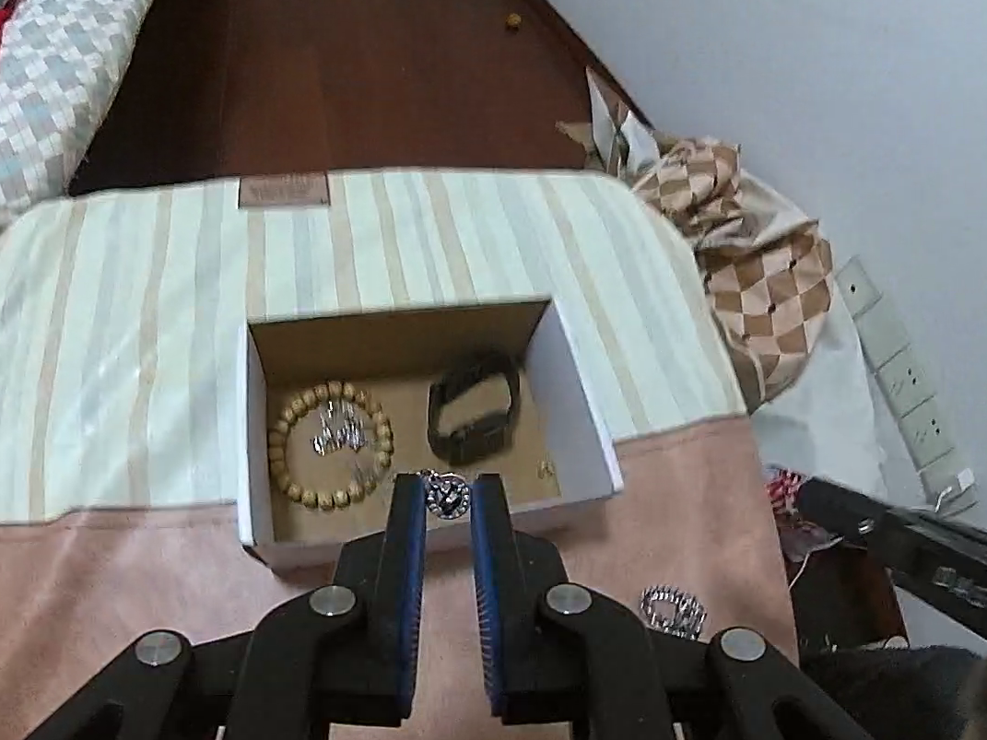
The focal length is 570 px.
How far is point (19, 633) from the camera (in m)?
0.228
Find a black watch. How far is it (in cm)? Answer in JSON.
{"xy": [483, 438], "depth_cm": 32.4}
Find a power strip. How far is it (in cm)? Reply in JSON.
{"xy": [908, 387], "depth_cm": 65.5}
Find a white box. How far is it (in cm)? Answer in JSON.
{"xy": [401, 350], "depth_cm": 33.8}
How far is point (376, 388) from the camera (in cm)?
35.4
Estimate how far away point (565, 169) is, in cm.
123.9
